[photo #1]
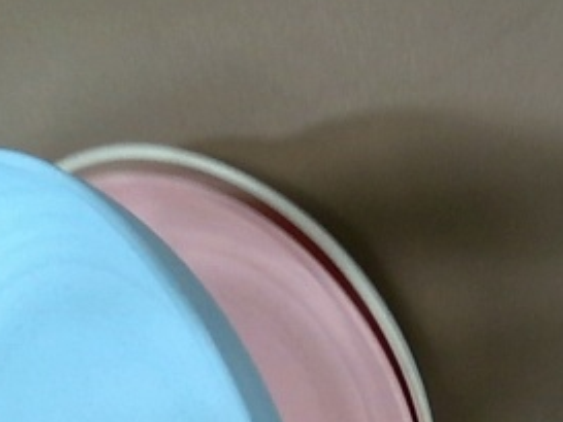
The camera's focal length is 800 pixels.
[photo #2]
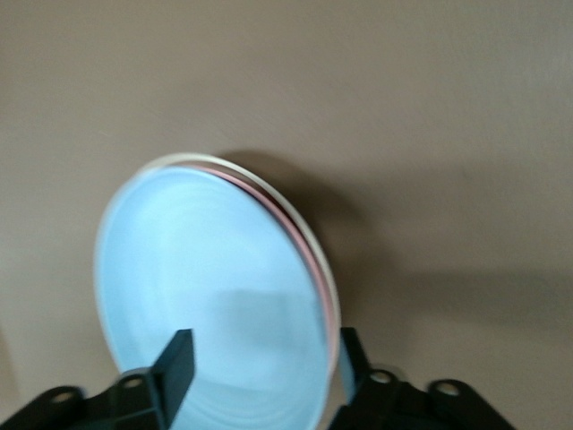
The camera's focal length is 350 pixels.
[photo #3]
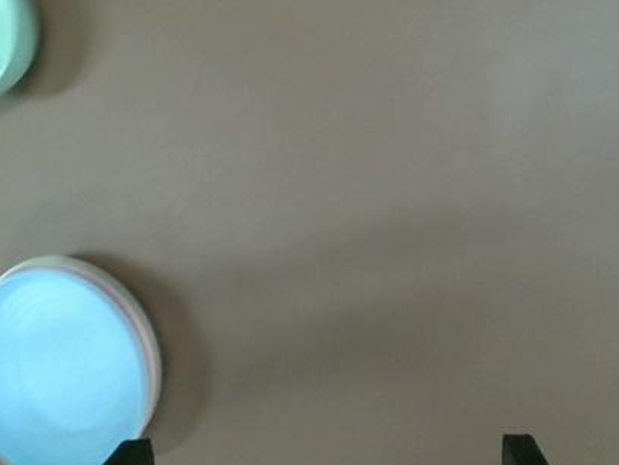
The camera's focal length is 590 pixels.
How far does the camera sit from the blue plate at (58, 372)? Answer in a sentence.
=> The distance from the camera to the blue plate at (58, 372) is 55.3 cm.
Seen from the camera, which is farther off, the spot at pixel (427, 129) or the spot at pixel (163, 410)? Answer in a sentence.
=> When the spot at pixel (427, 129) and the spot at pixel (163, 410) are compared by camera distance, the farther is the spot at pixel (163, 410).
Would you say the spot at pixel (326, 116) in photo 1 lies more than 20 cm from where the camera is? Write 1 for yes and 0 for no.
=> 1
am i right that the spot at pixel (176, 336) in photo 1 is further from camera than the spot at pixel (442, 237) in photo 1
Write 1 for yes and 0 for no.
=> 0
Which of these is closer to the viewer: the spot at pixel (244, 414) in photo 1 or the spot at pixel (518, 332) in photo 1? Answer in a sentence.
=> Of the spot at pixel (244, 414) in photo 1 and the spot at pixel (518, 332) in photo 1, nearest the camera position is the spot at pixel (244, 414) in photo 1.
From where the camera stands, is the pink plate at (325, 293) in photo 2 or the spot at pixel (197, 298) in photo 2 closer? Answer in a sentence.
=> Of the pink plate at (325, 293) in photo 2 and the spot at pixel (197, 298) in photo 2, nearest the camera position is the pink plate at (325, 293) in photo 2.
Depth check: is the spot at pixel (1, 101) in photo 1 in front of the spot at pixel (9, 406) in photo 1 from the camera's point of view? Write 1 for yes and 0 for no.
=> 0
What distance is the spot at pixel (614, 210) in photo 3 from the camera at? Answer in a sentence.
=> Measured from the camera, the spot at pixel (614, 210) in photo 3 is 42.5 cm away.
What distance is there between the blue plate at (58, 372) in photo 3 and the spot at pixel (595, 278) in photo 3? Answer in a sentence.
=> The direct distance between the blue plate at (58, 372) in photo 3 and the spot at pixel (595, 278) in photo 3 works out to 46.9 cm.
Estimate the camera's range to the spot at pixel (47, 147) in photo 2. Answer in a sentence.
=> The distance from the camera to the spot at pixel (47, 147) in photo 2 is 33.8 cm.
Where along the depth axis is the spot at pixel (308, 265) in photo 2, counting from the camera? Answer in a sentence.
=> The camera is separated from the spot at pixel (308, 265) in photo 2 by 19.0 cm.
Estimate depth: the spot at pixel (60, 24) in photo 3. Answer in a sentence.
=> The camera is separated from the spot at pixel (60, 24) in photo 3 by 54.0 cm.
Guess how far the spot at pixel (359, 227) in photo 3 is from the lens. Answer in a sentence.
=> The camera is separated from the spot at pixel (359, 227) in photo 3 by 48.8 cm.
